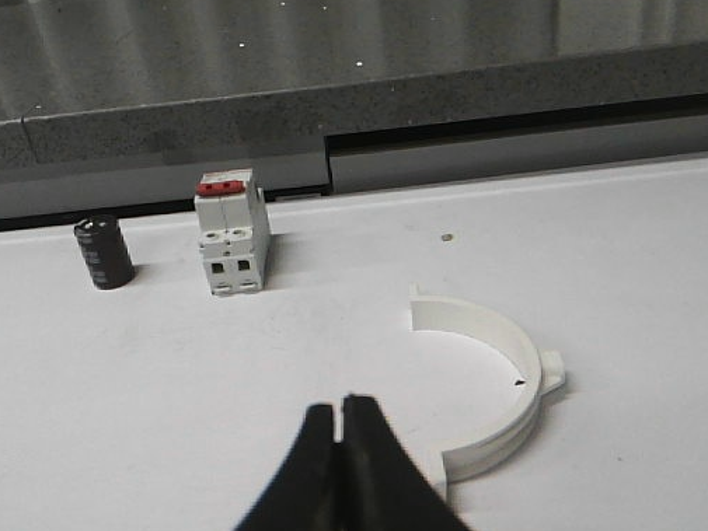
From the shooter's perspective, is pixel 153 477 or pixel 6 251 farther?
pixel 6 251

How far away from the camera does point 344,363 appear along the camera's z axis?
1.299 ft

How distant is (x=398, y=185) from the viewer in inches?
22.86

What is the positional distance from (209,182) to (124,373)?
13.5 centimetres

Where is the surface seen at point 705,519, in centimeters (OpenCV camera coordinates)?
(14.2, 10.3, 28.6)

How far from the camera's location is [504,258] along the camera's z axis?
0.47 m

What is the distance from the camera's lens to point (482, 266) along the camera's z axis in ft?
1.53

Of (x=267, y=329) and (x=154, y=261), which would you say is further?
(x=154, y=261)

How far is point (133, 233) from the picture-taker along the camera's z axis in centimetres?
56.9

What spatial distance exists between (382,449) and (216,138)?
0.47 metres

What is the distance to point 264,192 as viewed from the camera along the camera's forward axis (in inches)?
22.64

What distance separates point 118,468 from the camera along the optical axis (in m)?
0.34

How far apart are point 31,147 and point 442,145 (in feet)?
1.07

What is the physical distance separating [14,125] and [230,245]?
221mm

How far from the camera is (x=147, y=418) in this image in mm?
374

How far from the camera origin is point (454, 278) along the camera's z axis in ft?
1.51

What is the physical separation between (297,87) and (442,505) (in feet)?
1.54

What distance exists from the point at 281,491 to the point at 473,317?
0.32 m

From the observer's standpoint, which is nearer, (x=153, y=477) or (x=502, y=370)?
(x=153, y=477)

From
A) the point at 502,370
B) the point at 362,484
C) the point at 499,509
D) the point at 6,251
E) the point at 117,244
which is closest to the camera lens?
the point at 362,484

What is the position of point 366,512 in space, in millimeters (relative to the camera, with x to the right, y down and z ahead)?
(1, 30, 83)

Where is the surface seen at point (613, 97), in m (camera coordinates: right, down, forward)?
(0.193, -0.126, 0.524)

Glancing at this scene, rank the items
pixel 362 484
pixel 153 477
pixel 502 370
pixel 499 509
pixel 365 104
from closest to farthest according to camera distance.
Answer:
pixel 362 484 < pixel 499 509 < pixel 153 477 < pixel 502 370 < pixel 365 104
